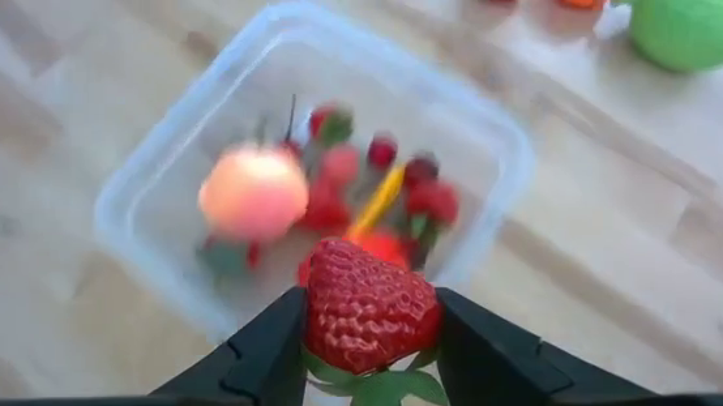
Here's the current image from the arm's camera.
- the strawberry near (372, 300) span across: 31 mm
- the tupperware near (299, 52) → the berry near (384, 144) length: 102 mm
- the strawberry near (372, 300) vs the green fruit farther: The green fruit
